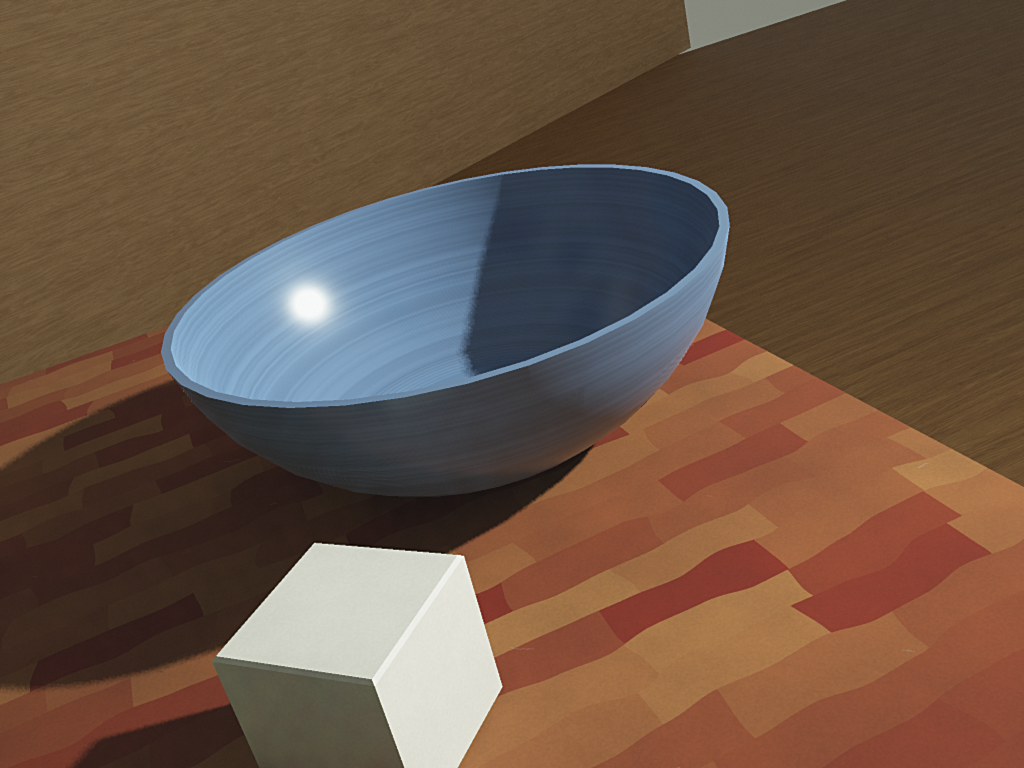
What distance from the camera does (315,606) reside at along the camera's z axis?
232 millimetres

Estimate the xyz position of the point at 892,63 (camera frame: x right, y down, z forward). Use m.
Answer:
(1.475, -1.243, 4.192)

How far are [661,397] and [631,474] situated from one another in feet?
0.152

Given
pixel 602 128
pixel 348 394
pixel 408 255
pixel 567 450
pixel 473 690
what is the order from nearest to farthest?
pixel 473 690
pixel 567 450
pixel 348 394
pixel 408 255
pixel 602 128

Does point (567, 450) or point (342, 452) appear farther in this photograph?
point (567, 450)

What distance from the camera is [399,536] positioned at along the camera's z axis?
323mm

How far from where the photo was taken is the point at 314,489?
0.360m

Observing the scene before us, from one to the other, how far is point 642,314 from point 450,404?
0.180 ft

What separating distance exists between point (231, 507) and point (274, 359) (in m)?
0.057

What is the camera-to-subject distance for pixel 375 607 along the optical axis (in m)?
0.227

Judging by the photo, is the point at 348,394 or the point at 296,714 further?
the point at 348,394

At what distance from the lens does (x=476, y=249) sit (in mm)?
428

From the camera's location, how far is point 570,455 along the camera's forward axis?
312 millimetres

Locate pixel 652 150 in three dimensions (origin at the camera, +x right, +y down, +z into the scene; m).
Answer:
(0.502, -0.835, 3.866)

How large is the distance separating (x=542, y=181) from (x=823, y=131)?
11.343ft

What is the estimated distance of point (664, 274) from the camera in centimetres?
37.6

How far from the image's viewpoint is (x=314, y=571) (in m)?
0.244
